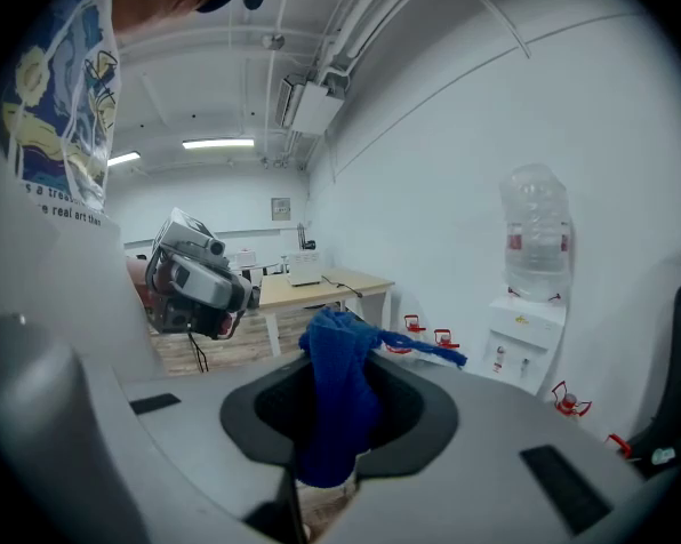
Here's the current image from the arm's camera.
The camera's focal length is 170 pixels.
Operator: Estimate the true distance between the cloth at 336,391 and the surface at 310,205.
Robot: 4.39 meters
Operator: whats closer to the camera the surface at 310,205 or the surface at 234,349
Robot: The surface at 234,349
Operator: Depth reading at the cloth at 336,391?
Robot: 0.08 meters
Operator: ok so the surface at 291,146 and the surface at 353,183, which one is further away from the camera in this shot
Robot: The surface at 291,146
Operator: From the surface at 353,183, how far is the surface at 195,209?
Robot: 3.80 meters
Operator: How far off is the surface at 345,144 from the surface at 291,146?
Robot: 1.78 meters
